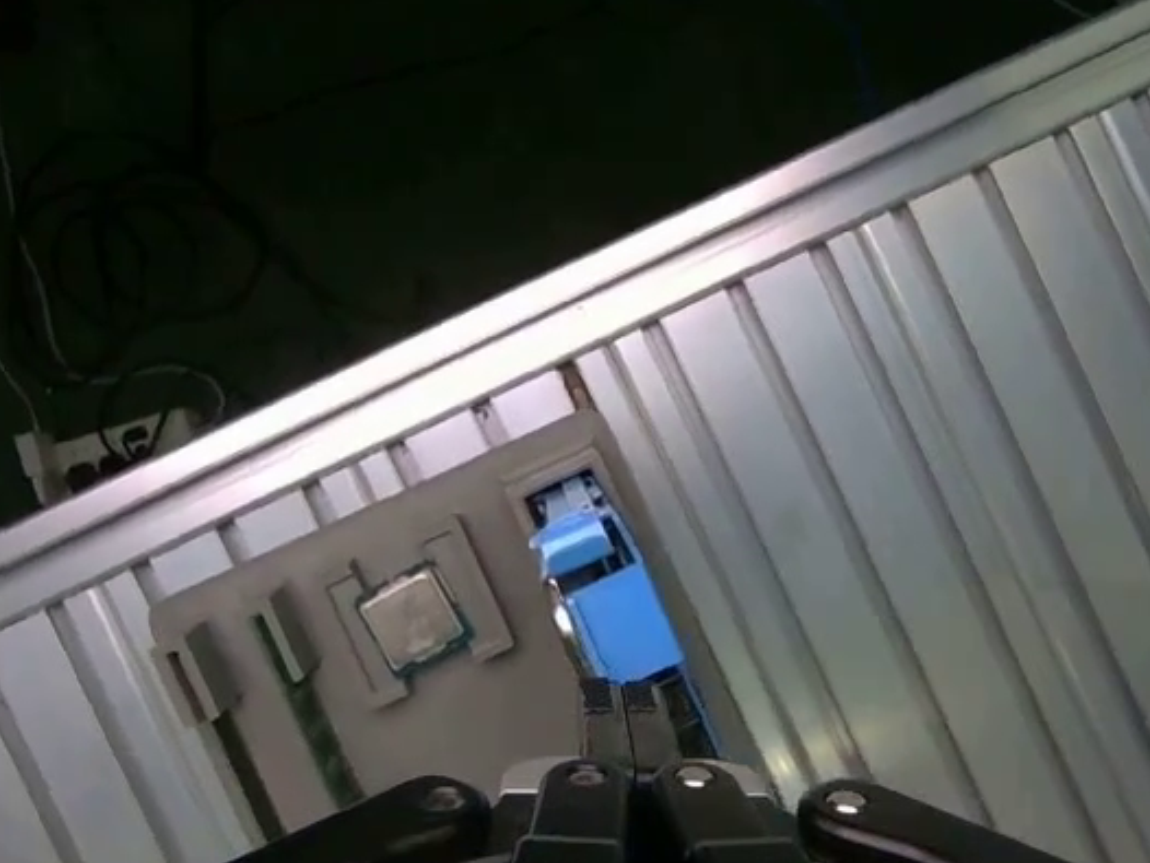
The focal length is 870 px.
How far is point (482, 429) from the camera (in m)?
0.367
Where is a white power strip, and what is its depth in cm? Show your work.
Position in the image: (55, 464)
Edge pixels: (25, 473), (193, 417)
Size in pixels = sqrt((193 - 25)^2 + (473 - 417)^2) = 177 px
Actual size: about 22.8 cm
Depth = focal length * actual size / size in pixels = 870 * 22.8 / 177 = 112.1 cm
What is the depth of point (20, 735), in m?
0.362
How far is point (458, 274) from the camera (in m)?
1.198
